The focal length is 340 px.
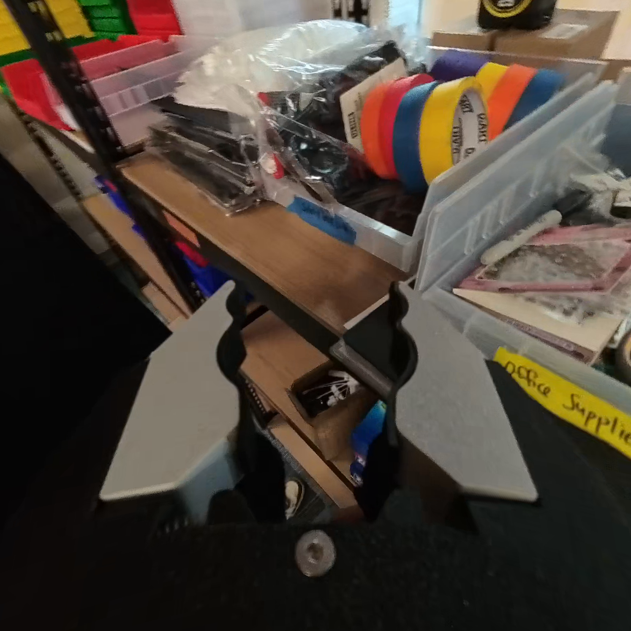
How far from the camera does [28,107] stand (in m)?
0.752

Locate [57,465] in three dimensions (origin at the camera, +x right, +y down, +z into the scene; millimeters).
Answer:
(-50, 29, 66)

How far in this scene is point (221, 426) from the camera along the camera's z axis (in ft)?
0.241

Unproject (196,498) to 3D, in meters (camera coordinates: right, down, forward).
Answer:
(-0.023, 0.035, 0.065)

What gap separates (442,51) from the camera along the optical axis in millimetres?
433

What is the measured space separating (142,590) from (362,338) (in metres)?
0.231

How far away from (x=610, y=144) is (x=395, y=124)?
0.210m

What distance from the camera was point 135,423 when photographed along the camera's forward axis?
75 mm

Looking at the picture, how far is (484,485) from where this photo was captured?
0.201 feet

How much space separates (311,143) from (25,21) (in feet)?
1.482

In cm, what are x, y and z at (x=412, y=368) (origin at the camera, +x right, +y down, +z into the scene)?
(2.6, 1.4, 8.8)

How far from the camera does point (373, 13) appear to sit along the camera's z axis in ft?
2.361

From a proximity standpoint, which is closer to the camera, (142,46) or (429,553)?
(429,553)

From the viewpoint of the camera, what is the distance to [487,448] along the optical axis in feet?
0.222

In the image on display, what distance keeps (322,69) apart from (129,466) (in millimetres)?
410

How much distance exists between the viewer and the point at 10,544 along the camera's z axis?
0.055 m

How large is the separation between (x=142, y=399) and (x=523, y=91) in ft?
1.359

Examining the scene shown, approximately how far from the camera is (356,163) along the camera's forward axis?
0.347 m

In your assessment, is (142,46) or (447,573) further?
(142,46)

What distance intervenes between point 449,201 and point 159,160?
529 millimetres
